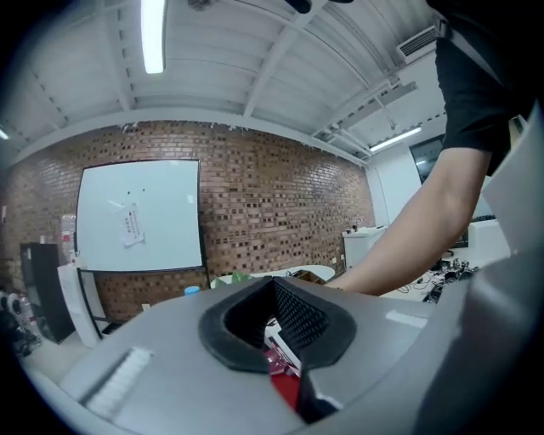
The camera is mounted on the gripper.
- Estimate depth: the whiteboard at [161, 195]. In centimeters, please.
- 81.7 centimeters.
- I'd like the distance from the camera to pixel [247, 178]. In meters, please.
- 1.504 meters.
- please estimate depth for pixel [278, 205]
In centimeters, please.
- 164.6 centimeters.
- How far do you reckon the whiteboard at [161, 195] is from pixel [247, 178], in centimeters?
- 93.8 centimeters.
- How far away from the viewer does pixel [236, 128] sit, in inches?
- 60.0 inches.
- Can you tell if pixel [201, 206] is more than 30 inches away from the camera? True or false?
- True.
